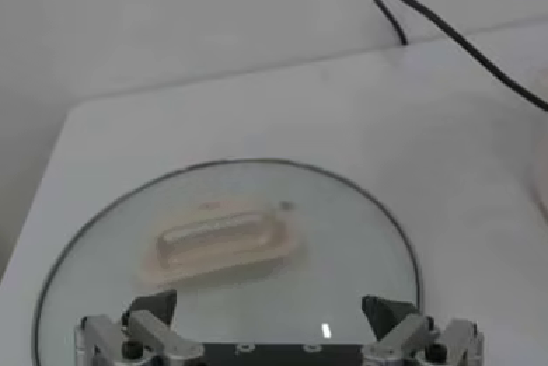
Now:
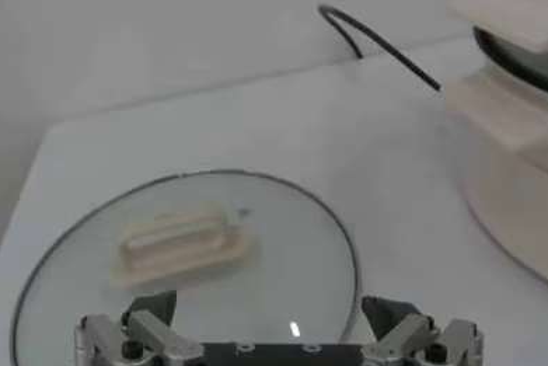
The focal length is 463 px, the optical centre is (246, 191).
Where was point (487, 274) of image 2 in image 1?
out of view
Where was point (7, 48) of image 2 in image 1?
[34, 22]
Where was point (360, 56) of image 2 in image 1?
[406, 43]
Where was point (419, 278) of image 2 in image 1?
[490, 288]
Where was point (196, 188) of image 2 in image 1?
[234, 178]
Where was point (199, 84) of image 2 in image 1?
[234, 68]
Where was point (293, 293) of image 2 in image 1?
[347, 300]
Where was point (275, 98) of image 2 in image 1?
[316, 85]
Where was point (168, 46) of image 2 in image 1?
[204, 25]
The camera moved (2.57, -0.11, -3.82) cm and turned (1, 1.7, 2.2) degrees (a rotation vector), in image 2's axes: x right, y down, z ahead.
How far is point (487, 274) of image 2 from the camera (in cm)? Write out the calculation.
Same point in image 1: out of view, so can't triangulate
Depth by eye ~ 34.7 cm
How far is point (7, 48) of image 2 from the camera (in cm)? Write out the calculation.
Same point in image 1: (34, 22)
Lens distortion: small
With the camera's turn undone = (34, 22) rotated by (-1, -1.7, -2.2) degrees = (12, 37)
Disparity in y = 37 - 48 = -11 px
Pixels from centre = 37 - 191 = -154 px
Depth = (focal length * move down - pixels from centre * move ahead) / disparity = (463 * (-0.11) - (-154) * (-3.82)) / (-11) = (-50.93 - 588.28) / (-11) = -639.21 / (-11) = 58.1 cm
